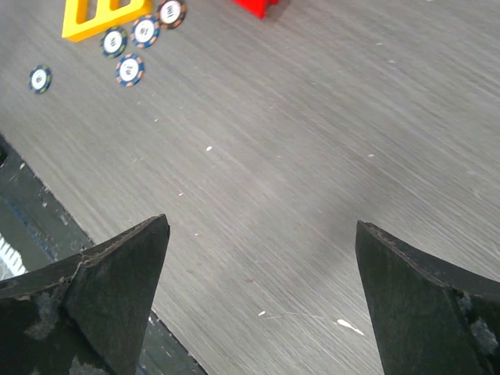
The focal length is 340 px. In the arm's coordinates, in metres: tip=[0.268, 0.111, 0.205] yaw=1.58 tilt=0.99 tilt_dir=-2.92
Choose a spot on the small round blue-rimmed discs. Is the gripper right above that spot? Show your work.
Small round blue-rimmed discs: pixel (128, 69)
Going straight down, the gripper lands at: (325, 220)
Gap right in the picture ≈ -0.240 m
Gap up in the picture ≈ 0.184 m
Picture right, in the arm's axes = (cos(yaw), sin(yaw)) = (cos(1.58), sin(1.58)) = (-0.009, 1.000)
Picture up, in the arm's axes = (-sin(yaw), cos(yaw)) = (-1.000, -0.009)
Move = gap right × picture right + gap up × picture up = -0.240 × (-0.009, 1.000) + 0.184 × (-1.000, -0.009) = (-0.182, -0.242) m
Target = tip + move = (0.268, 0.111) + (-0.182, -0.242) = (0.086, -0.131) m
Length of the move = √((-0.182)² + (-0.242)²) = 0.303 m
Lined up (within 0.02 m)? 0.303 ≥ 0.02, so no
